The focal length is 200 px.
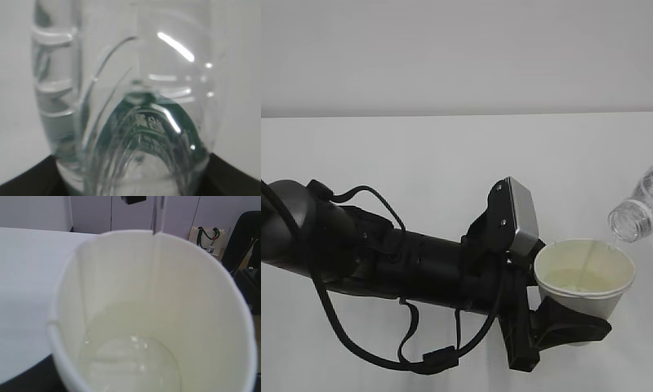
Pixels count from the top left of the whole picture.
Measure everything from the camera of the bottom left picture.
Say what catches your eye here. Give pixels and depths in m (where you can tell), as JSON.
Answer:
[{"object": "dark chair", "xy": [246, 241]}, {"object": "cup", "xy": [195, 318]}, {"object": "bag", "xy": [208, 236], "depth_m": 2.424}]

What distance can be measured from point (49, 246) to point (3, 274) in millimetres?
112

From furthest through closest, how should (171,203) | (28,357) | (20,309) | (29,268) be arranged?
(171,203) → (29,268) → (20,309) → (28,357)

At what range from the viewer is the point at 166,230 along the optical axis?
7.857 feet

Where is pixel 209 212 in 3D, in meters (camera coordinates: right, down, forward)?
(0.894, -0.852, 2.293)

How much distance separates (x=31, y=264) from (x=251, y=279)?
357 millimetres

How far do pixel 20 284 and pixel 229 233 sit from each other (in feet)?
8.530

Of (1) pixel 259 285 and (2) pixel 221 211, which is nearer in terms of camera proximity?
(1) pixel 259 285

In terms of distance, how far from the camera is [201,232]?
240.6 centimetres

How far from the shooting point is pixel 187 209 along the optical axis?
2253 mm

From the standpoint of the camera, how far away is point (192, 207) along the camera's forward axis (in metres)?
2.247

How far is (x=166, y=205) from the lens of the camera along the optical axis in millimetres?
2215

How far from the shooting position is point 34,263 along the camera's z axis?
0.349 metres

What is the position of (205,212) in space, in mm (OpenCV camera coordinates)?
(852, -852, 2292)

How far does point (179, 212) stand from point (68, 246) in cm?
211.5

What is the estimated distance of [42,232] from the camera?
1.486 feet

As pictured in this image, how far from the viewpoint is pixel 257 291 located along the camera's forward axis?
0.946 feet
